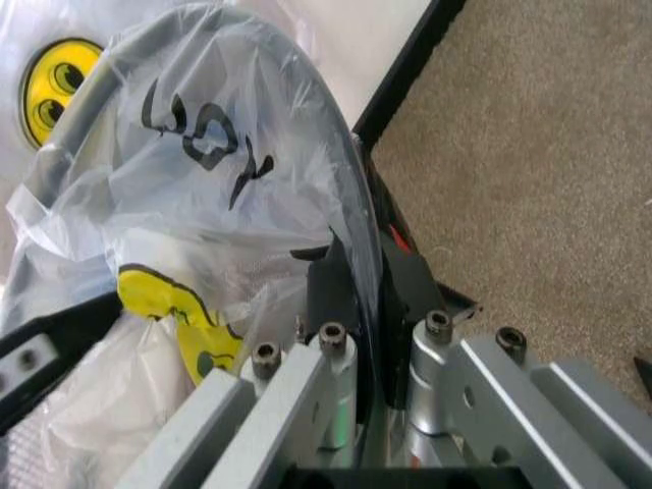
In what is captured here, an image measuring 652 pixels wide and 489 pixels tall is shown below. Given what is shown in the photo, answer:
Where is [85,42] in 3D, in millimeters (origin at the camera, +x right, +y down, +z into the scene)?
(-190, -124, 262)

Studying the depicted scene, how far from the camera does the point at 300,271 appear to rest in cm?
13.7

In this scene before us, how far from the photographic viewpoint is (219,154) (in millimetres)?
146

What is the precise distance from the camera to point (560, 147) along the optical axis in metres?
0.364

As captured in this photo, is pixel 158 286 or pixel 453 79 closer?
pixel 158 286

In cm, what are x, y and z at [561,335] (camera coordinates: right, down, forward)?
(24.4, 6.7, 33.3)

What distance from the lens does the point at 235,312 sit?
139mm

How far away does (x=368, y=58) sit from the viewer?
17.29 inches

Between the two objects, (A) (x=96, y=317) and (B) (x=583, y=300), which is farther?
(B) (x=583, y=300)

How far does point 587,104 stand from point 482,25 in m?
0.156

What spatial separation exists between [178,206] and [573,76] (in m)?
0.432

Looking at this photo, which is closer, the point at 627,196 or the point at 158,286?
the point at 158,286

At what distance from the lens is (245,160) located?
0.465ft

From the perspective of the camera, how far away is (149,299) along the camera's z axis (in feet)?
0.444

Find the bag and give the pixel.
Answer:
[204,153]

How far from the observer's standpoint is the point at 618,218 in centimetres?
32.3

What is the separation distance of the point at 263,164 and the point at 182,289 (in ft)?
0.166

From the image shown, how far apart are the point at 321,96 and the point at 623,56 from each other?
403mm
